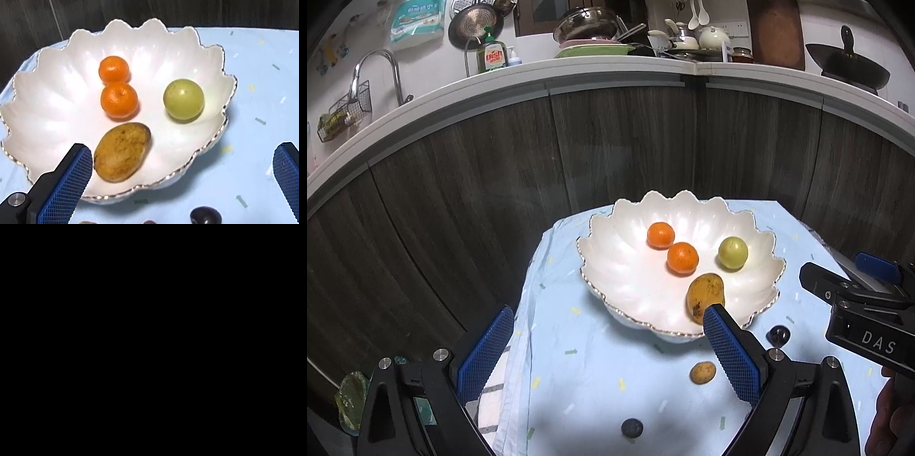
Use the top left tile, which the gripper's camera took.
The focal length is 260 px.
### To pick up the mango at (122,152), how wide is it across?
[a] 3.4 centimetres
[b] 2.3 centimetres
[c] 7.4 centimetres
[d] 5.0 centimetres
d

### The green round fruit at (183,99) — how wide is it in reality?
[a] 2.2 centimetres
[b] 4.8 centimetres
b

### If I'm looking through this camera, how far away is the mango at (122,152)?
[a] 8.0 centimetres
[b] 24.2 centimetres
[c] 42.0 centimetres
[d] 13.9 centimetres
b

